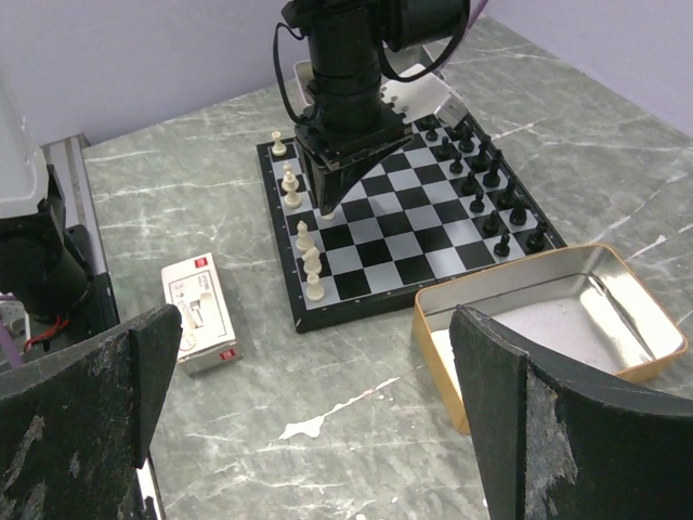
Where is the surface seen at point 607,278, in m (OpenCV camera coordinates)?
(0.242, 0.017, 0.440)

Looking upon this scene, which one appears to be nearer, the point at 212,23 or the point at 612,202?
the point at 612,202

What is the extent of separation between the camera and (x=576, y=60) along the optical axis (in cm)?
70.4

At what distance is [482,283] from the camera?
0.433 meters

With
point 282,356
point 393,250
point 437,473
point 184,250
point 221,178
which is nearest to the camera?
point 437,473

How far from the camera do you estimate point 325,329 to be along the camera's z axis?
17.69 inches

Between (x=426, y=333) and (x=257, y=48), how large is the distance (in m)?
0.522

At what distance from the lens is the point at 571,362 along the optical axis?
97 millimetres

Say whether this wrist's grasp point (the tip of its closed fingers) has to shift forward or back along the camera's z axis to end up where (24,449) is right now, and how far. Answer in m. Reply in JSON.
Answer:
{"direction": "back", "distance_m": 0.076}

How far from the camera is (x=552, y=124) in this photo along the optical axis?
62.4 centimetres

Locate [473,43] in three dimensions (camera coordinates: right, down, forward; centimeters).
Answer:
(20.6, -35.1, 76.4)

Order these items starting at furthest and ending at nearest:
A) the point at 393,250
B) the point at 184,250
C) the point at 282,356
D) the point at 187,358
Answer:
the point at 184,250 > the point at 393,250 > the point at 282,356 > the point at 187,358

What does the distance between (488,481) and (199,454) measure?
0.325 meters

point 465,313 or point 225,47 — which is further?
point 225,47

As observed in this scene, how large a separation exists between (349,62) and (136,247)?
323 millimetres

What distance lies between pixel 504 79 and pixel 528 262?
1.254ft

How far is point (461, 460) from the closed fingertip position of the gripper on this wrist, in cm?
28.0

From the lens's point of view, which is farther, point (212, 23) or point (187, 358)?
point (212, 23)

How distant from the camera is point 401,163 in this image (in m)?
0.565

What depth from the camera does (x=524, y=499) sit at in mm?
94

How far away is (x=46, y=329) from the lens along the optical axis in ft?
1.465

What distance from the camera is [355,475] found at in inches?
14.45

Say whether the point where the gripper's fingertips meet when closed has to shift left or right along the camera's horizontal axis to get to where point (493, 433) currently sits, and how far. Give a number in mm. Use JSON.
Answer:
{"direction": "right", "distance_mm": 45}

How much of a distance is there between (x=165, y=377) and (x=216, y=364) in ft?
0.998

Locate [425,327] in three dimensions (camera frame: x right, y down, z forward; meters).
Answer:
(0.065, 0.056, 0.393)

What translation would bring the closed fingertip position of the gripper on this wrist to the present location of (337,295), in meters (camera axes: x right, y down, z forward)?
(0.001, 0.016, 0.304)

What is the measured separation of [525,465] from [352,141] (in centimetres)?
34.7
